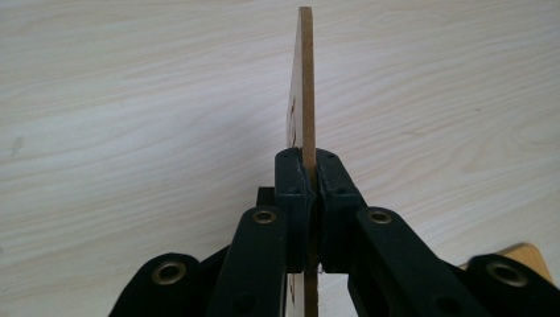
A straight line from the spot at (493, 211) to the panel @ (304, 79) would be 11.8 inches long.
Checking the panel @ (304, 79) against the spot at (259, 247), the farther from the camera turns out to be the panel @ (304, 79).
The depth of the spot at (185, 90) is 10.6 inches.
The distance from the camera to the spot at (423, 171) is 11.5 inches.
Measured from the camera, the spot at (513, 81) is 13.5 inches away.
